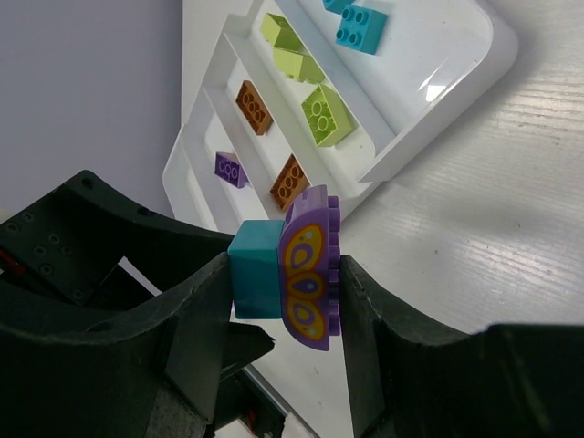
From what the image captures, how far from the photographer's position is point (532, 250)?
0.757ft

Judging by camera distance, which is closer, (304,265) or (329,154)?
(304,265)

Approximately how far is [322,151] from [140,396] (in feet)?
1.03

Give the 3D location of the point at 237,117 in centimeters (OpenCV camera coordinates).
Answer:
(-7.9, -12.8, 46.0)

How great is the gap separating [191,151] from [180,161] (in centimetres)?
5.0

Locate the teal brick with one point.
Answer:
(254, 272)

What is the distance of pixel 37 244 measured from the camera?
0.545ft

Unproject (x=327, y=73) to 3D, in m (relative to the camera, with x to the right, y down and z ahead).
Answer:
(0.023, -0.120, 0.299)

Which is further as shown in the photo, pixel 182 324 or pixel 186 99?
pixel 186 99

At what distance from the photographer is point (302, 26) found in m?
0.33

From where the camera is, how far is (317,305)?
5.48 inches

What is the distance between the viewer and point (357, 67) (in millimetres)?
315

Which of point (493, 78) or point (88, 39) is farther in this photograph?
point (88, 39)

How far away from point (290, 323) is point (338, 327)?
0.77 inches

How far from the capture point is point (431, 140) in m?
0.27

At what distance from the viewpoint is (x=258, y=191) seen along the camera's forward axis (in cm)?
40.9

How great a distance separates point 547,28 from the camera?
21.0cm

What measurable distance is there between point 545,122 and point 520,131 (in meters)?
0.01
